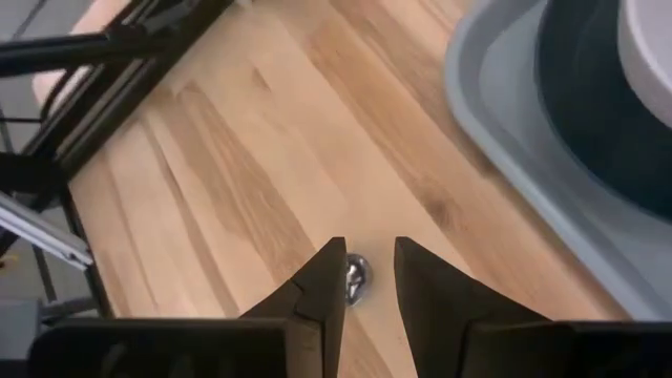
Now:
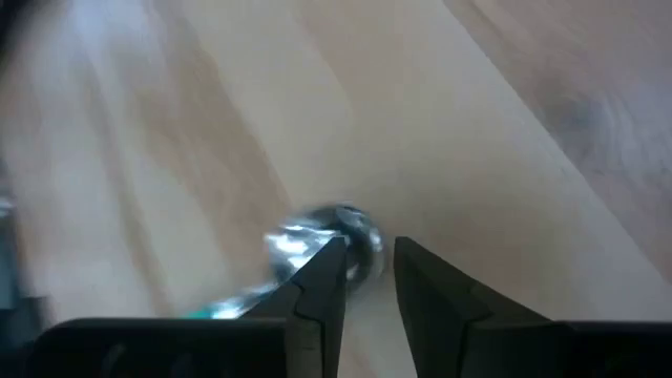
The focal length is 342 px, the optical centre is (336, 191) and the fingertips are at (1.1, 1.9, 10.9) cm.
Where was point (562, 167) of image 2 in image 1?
[435, 230]
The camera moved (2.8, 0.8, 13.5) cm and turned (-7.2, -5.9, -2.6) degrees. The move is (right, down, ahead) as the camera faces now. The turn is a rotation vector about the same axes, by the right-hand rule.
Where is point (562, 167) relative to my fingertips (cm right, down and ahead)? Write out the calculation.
In image 1: (435, 230)
Lens distortion: small
Corrected for the turn = (435, 230) rotated by (7.2, 5.9, 2.6) degrees = (473, 193)
Shift in x = 473 - 562 = -89 px
Pixels from centre = 473 - 336 = 137 px
Depth = (focal length · move right - pixels from centre · move ahead) / shift = (342 · 2.8 - 137 · 13.5) / (-89) = (957.6 - 1849.5) / (-89) = -891.9 / (-89) = 10.0 cm
Right of the camera = (x - centre x) · depth / focal length = (562 - 336) · 10.0 / 342 = 6.6 cm
Down from the camera = (y - centre y) · depth / focal length = (167 - 191) · 10.0 / 342 = -0.7 cm
Offset = (right, down, depth) - fingertips = (6.6, -0.7, 10.0) - (1.1, 1.9, 10.9) = (5.5, -2.6, -0.9) cm
Would closing now pinch that exact spot? no
